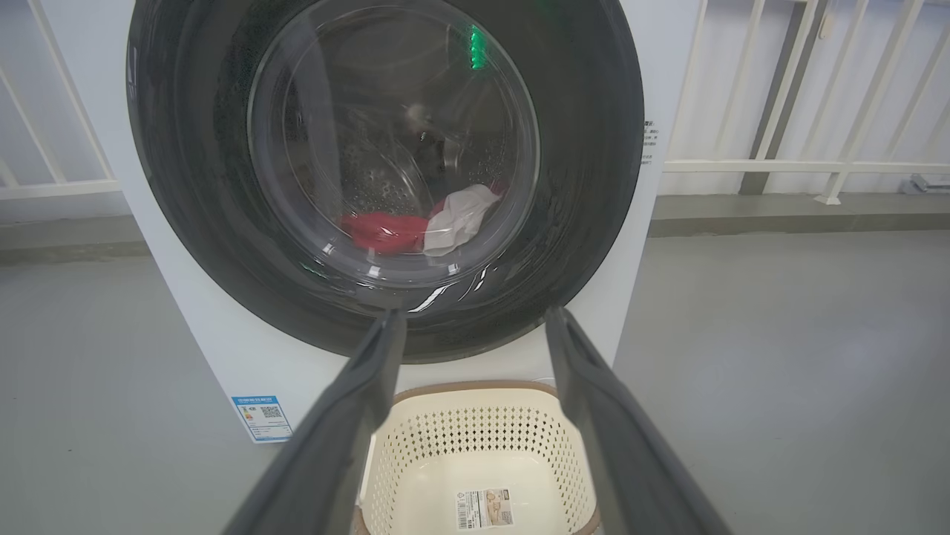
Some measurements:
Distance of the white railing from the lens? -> 1250 millimeters
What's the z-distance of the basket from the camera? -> 585 millimeters
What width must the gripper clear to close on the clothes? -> 57 millimeters
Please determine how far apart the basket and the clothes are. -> 350 millimeters
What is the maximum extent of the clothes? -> 114 millimeters
